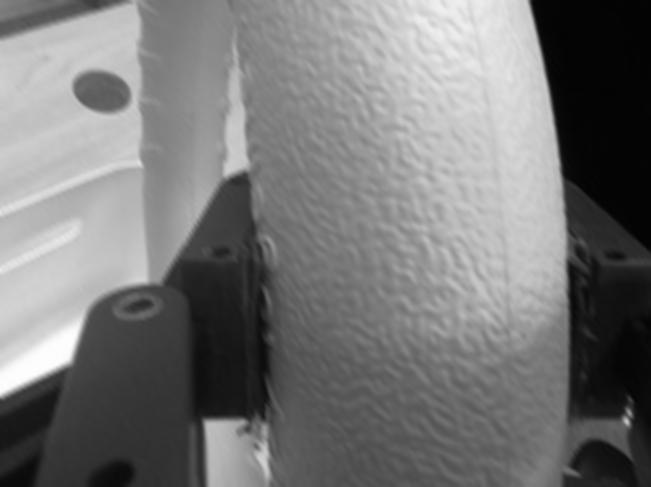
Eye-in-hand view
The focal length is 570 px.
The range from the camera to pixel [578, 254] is 83 millimetres.
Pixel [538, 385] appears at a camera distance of 69 millimetres.
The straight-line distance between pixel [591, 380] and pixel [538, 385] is 18 millimetres.
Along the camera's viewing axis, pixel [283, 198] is 76 millimetres out.
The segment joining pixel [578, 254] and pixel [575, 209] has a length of 13 millimetres.
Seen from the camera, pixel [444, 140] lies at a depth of 69 millimetres.
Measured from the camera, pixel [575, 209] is 93 millimetres away.
